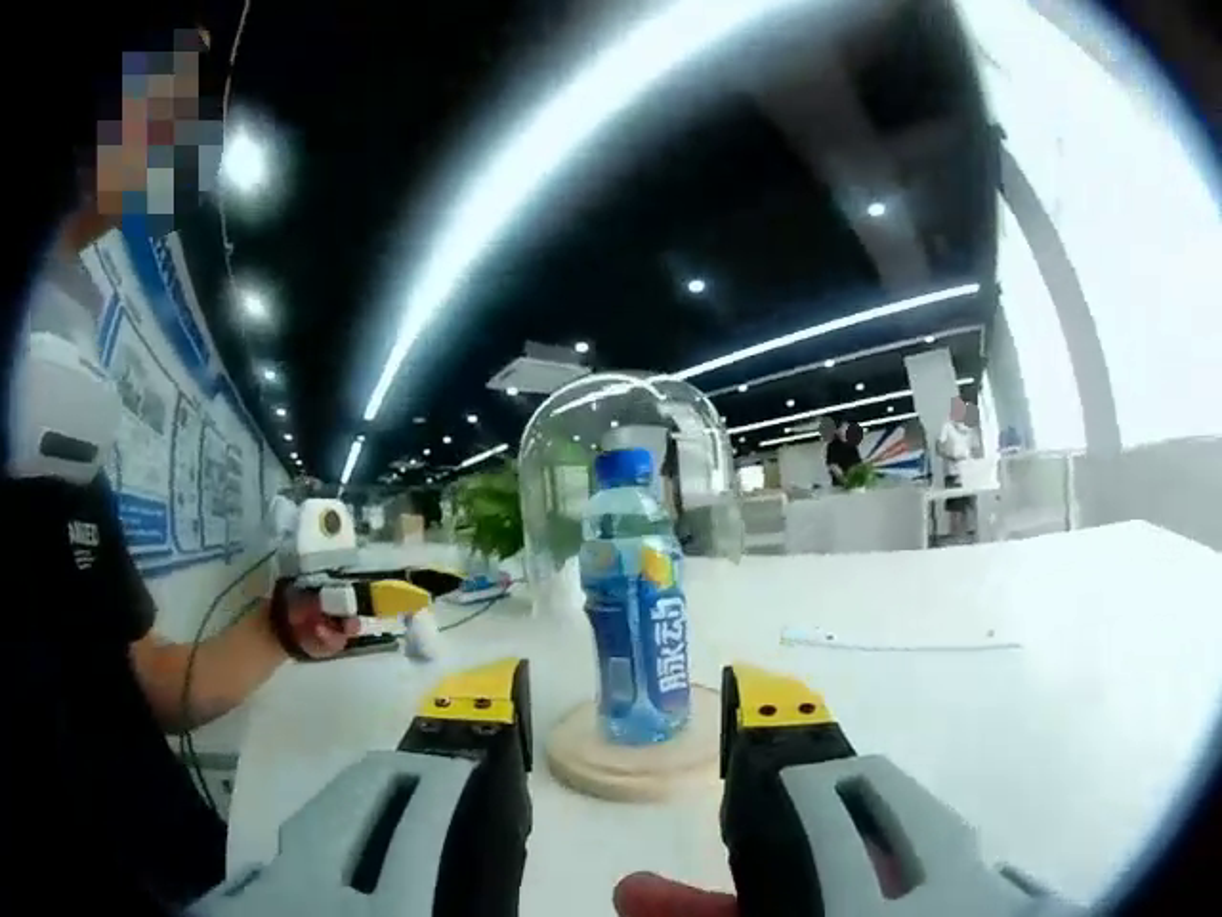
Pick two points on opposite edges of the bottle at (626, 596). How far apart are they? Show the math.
True size ≈ 6.2 cm
Endpoints: (586, 600), (681, 592)
Size in the image = sqrt((681 - 586)^2 + (600 - 592)^2) = 95 px
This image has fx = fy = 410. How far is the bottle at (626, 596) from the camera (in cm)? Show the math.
Distance from the camera = focal length * true size / size in the image = 410 * 6.2 / 95 = 26.8 cm
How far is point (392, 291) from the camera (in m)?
2.559
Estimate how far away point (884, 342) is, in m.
3.928
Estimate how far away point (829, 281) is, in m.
2.890
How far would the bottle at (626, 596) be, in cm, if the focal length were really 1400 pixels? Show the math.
Distance from the camera = focal length * true size / size in the image = 1400 * 6.2 / 95 = 91.4 cm
